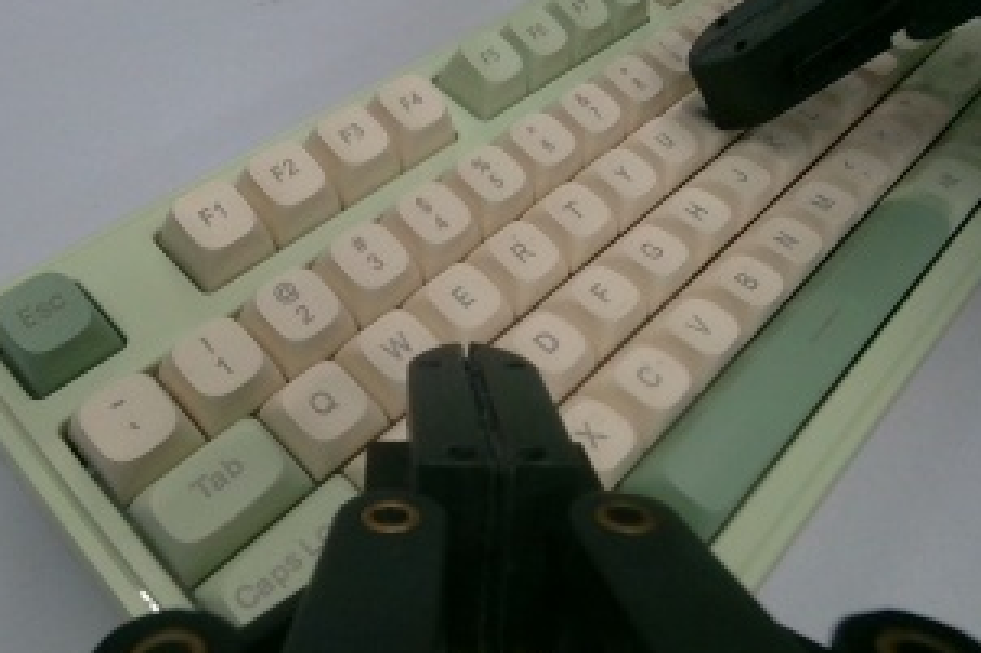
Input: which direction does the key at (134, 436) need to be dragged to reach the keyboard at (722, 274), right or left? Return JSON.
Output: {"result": "right"}
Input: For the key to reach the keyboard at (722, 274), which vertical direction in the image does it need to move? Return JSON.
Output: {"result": "up"}
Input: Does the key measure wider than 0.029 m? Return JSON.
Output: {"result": false}
